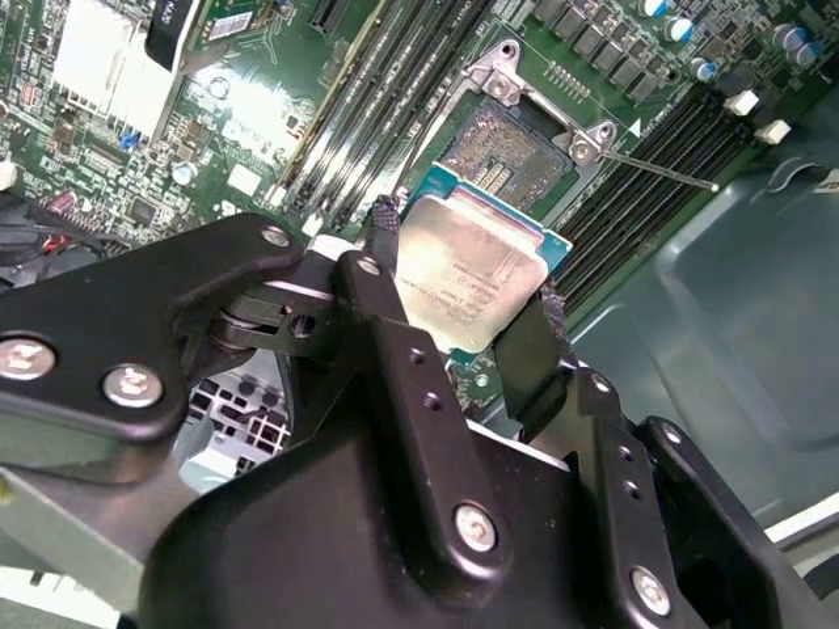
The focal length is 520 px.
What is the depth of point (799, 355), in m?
0.172
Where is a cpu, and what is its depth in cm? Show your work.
Location: (472, 269)
Opposite edges: (399, 228), (522, 307)
Size in pixels = sqrt((522 - 399)**2 + (307 - 228)**2) = 146 px
Physical size ~ 4.2 cm
Depth = focal length * physical size / size in pixels = 520 * 4.2 / 146 = 15.0 cm
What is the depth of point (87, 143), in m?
0.241
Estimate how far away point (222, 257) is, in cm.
9.0
